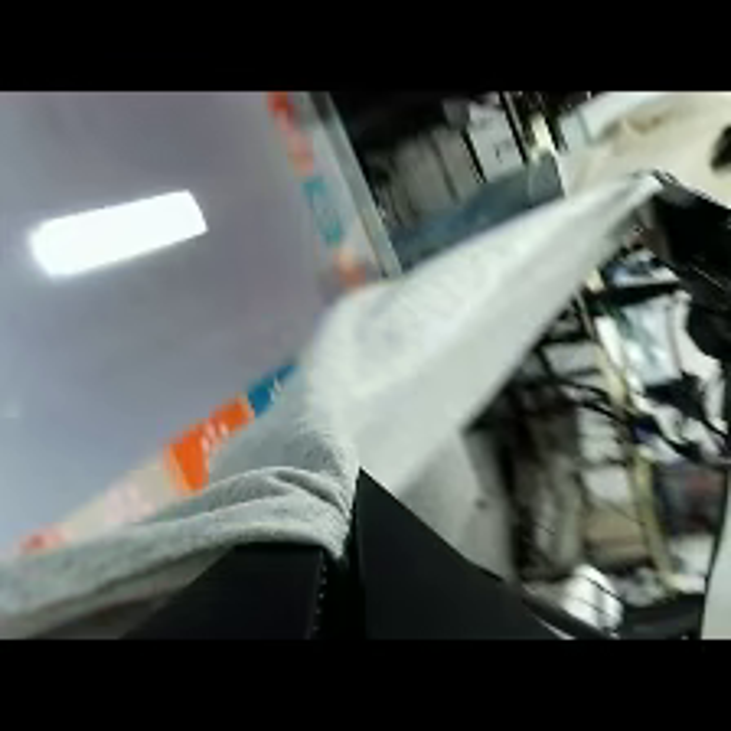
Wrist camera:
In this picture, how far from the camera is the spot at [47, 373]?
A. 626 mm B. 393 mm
A.
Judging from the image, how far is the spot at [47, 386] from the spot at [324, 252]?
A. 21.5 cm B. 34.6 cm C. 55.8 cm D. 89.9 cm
C.
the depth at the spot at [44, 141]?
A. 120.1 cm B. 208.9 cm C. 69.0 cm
C.
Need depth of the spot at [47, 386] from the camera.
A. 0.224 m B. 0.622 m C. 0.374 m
B.
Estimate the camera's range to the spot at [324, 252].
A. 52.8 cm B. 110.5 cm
B.
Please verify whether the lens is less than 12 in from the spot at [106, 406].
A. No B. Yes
A.
